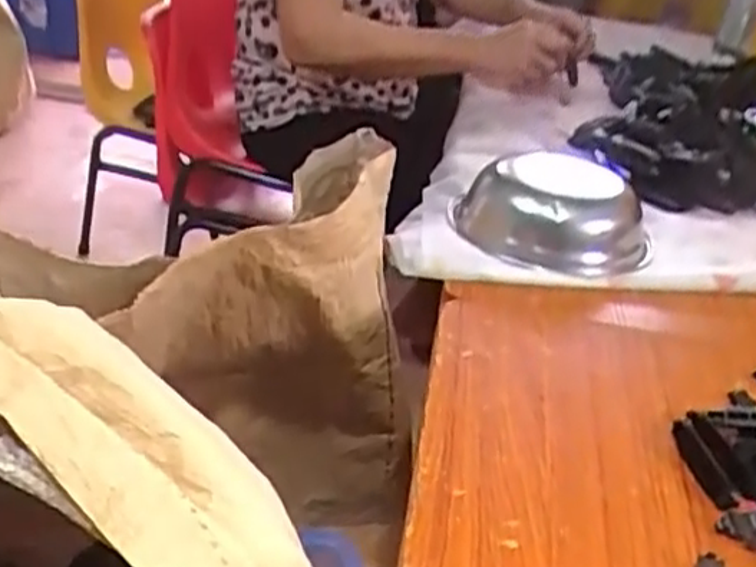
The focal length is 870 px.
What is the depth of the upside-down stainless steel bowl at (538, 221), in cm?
85.3
